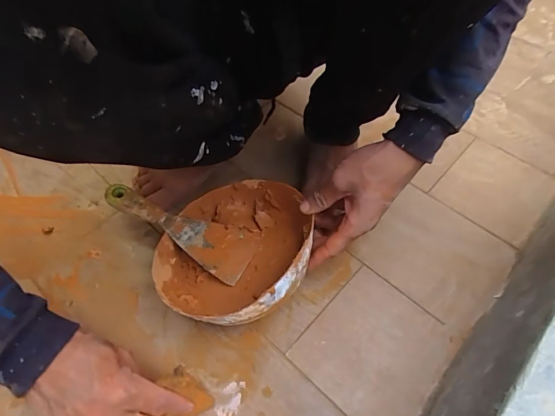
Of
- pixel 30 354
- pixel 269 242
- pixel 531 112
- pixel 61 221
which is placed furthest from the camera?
pixel 531 112

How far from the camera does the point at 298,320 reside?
0.43 metres

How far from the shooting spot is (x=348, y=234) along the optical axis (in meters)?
0.37

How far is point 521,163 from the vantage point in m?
0.56

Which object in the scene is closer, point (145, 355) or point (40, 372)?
point (40, 372)

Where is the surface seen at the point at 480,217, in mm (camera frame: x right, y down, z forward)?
(279, 13, 504)

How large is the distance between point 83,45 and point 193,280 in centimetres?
33.5

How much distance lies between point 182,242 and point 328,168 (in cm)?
20.5

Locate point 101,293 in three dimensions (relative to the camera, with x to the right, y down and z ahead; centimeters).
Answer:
(-22.0, 10.7, 45.9)

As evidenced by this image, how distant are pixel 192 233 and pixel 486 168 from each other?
0.44m

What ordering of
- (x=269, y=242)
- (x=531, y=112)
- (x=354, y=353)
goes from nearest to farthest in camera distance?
(x=354, y=353) < (x=269, y=242) < (x=531, y=112)

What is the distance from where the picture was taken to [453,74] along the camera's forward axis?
0.32 metres

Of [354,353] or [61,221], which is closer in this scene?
[354,353]

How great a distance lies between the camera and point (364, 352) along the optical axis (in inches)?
16.19

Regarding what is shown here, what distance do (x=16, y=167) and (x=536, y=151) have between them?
807 millimetres

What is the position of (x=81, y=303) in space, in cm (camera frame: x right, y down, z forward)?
(-24.0, 11.7, 45.1)

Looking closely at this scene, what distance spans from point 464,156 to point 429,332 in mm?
291

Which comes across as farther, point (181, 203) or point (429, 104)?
point (181, 203)

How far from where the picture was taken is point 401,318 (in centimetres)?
42.8

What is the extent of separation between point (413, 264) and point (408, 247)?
2.8 centimetres

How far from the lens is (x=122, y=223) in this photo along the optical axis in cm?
50.8

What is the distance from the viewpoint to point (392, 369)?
399mm

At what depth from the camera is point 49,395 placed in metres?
0.29
